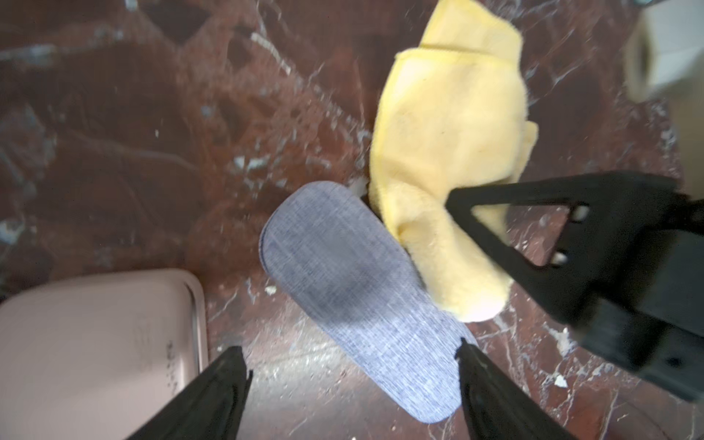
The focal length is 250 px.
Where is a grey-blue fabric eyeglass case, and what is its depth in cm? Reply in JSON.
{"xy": [350, 285], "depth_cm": 13.4}
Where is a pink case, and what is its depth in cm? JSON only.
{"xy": [95, 343], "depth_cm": 10.5}
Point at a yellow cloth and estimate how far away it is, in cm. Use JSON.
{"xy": [449, 133], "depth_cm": 14.7}
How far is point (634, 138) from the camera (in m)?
0.239
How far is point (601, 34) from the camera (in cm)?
22.2
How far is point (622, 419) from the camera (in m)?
0.248
